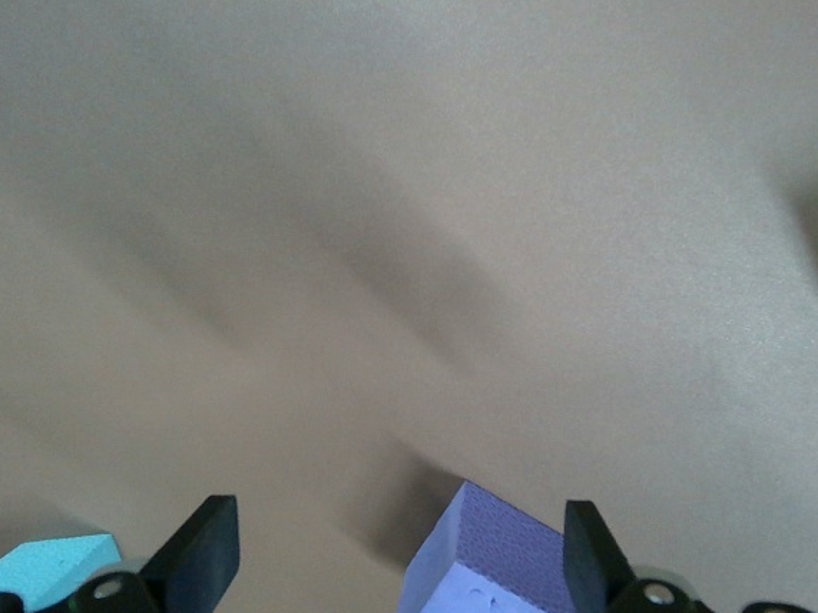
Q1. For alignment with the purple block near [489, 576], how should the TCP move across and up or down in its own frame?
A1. Right 3.0 centimeters and down 4.2 centimeters

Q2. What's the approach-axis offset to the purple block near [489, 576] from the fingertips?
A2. 4.6 centimeters

